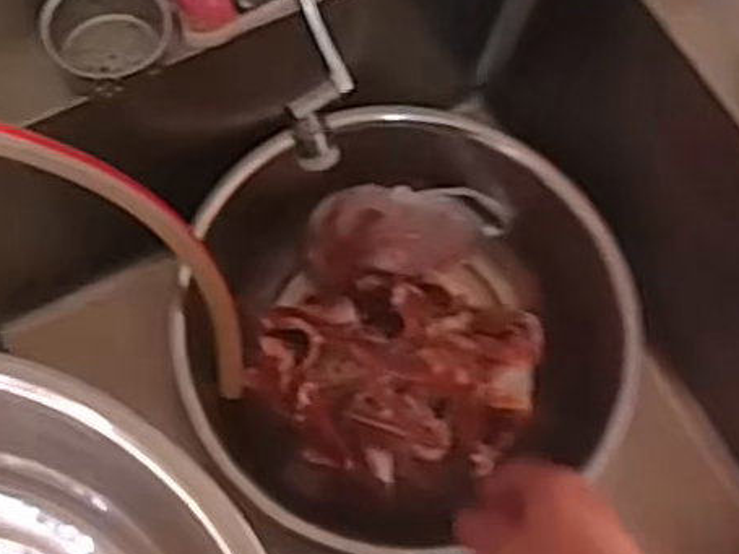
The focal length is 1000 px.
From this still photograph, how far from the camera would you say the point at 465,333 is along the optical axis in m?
0.779

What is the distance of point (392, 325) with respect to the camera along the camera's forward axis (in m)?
0.798

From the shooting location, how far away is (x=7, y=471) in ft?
1.571

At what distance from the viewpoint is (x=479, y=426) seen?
0.800m

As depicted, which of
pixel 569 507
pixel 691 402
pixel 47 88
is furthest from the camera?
pixel 691 402

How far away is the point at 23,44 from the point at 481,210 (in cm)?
40.5

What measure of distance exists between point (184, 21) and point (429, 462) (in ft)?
1.294

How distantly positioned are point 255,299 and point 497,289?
0.695 feet

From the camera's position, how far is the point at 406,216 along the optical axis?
0.795 m

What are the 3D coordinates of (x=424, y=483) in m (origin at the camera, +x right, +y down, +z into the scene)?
(0.044, 0.165, 0.814)

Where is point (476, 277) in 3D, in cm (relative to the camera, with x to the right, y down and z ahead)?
(9.4, 0.0, 88.9)

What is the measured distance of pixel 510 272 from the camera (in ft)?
2.848

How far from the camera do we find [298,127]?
594 millimetres

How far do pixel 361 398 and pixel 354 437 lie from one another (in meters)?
0.031

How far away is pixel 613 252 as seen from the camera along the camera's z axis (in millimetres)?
803

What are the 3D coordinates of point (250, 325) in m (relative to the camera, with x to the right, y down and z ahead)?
(-0.101, 0.041, 0.846)

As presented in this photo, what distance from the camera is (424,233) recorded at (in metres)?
0.792

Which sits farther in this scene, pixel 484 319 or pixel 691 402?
pixel 691 402

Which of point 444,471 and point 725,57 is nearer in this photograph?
point 725,57

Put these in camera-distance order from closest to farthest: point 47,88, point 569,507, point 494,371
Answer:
point 569,507
point 47,88
point 494,371

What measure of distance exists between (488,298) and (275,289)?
18.4 centimetres

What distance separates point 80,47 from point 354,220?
0.252 m

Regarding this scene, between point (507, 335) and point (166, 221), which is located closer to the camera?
point (166, 221)
